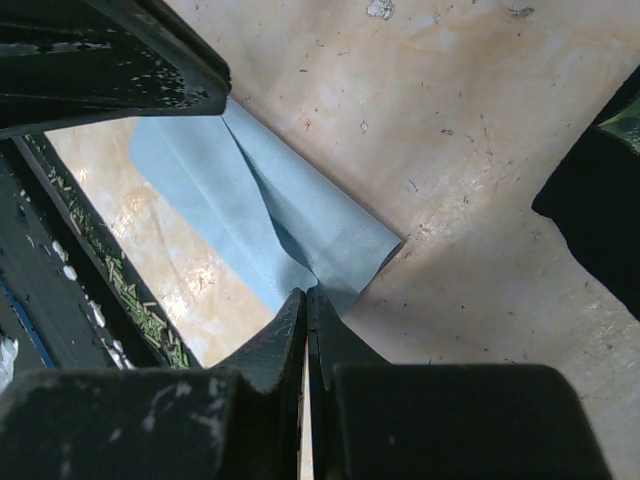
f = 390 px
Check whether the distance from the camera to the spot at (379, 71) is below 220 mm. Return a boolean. True
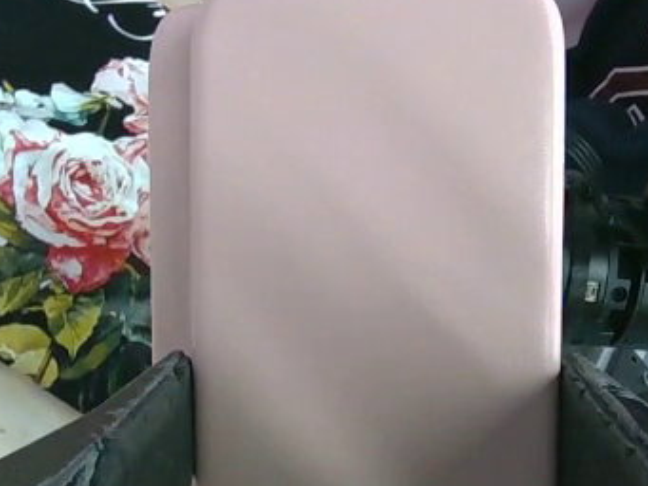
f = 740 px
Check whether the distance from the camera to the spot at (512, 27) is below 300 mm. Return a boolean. True
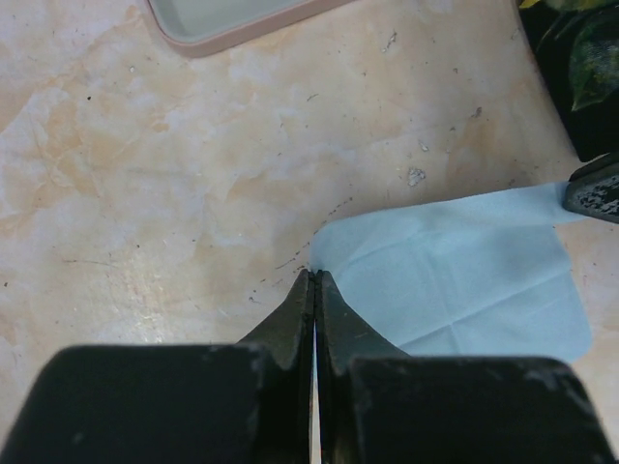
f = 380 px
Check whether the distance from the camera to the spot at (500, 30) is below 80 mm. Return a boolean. False
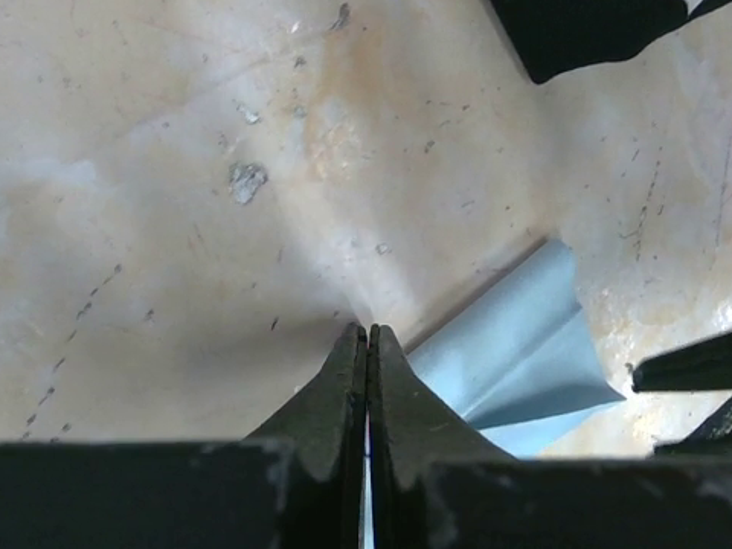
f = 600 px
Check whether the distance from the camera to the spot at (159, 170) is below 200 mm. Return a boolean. True
